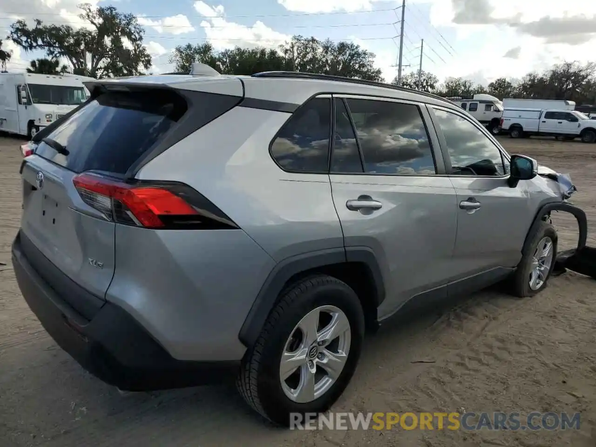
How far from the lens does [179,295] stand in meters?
2.00

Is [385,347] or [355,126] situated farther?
[385,347]

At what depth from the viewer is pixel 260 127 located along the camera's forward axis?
2.31 meters

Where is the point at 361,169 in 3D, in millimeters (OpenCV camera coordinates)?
(362, -309, 2748)

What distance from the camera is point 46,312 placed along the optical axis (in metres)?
2.36

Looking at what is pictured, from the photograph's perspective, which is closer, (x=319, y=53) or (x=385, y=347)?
(x=385, y=347)

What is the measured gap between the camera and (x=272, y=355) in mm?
2309

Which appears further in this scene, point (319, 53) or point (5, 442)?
point (319, 53)

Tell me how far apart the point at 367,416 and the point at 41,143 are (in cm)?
249

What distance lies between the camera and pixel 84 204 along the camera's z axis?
2.14m

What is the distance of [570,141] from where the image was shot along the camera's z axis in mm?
27891

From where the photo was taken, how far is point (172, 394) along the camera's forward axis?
2.90 metres

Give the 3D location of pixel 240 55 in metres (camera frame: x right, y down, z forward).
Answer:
(-6.32, -18.35, 52.59)

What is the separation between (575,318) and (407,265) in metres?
2.15

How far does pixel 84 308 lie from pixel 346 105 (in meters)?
1.74

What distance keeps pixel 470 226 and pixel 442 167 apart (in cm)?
48

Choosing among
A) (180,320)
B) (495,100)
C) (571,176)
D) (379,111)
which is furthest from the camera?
(495,100)

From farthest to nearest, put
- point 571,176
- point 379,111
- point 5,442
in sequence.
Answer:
point 571,176 > point 379,111 > point 5,442

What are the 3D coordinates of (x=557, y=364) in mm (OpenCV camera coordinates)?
(1809, 987, 3369)

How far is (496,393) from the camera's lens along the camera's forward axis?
9.87ft

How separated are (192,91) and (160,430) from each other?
1.77 m

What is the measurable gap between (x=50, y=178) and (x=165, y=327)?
1.06 meters

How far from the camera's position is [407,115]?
3.19 metres
